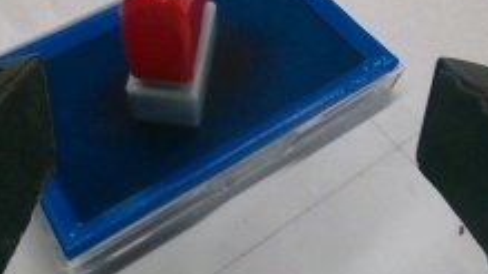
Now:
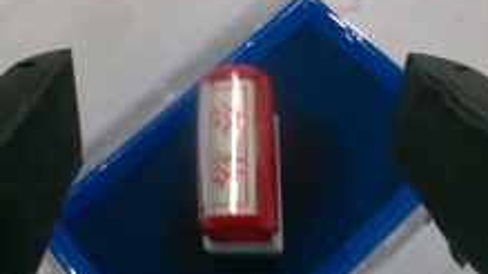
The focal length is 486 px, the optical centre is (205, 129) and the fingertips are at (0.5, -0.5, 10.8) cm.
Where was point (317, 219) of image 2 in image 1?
[237, 103]
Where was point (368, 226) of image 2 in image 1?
[284, 111]
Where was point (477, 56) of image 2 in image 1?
[405, 19]
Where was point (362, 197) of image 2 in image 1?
[282, 91]
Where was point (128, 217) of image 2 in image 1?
[63, 78]
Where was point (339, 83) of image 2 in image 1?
[280, 8]
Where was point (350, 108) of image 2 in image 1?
[286, 26]
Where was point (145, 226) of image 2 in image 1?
[78, 87]
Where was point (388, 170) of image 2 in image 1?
[309, 75]
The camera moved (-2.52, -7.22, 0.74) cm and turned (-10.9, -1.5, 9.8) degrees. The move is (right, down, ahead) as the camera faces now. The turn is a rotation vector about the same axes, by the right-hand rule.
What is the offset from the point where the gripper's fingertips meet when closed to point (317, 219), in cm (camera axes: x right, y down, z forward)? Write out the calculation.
Same point in image 1: (237, 103)
Lens distortion: small
Corrected for the turn = (237, 103) rotated by (10.9, 1.5, -9.8) degrees = (238, 2)
Shift in y = 2 - 219 = -217 px
Pixels from centre = 2 - 129 = -127 px
Depth = (focal length × move down - pixels from centre × move ahead) / shift = (486 × (-7.22) - (-127) × 0.74) / (-217) = (-3508.92 - (-93.98)) / (-217) = -3414.94 / (-217) = 15.7 cm
Right of the camera = (x - centre x) × depth / focal length = (317 - 205) × 15.7 / 486 = 3.6 cm
Down from the camera = (y - centre y) × depth / focal length = (219 - 129) × 15.7 / 486 = 2.9 cm
Offset = (right, down, depth) - fingertips = (3.6, 2.9, 15.7) - (0.5, -0.5, 10.8) = (3.1, 3.4, 4.9) cm
Would the fingertips close on that exact spot? no
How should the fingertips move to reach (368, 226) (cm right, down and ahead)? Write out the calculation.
Same point in image 1: (284, 111)
Lens distortion: small
Corrected for the turn = (284, 111) rotated by (10.9, 1.5, -9.8) degrees = (287, 2)
Shift in y = 2 - 226 = -224 px
Pixels from centre = 2 - 129 = -127 px
Depth = (focal length × move down - pixels from centre × move ahead) / shift = (486 × (-7.22) - (-127) × 0.74) / (-224) = (-3508.92 - (-93.98)) / (-224) = -3414.94 / (-224) = 15.2 cm
Right of the camera = (x - centre x) × depth / focal length = (368 - 205) × 15.2 / 486 = 5.1 cm
Down from the camera = (y - centre y) × depth / focal length = (226 - 129) × 15.2 / 486 = 3.0 cm
Offset = (right, down, depth) - fingertips = (5.1, 3.0, 15.2) - (0.5, -0.5, 10.8) = (4.6, 3.5, 4.4) cm
Would the fingertips close on that exact spot? no
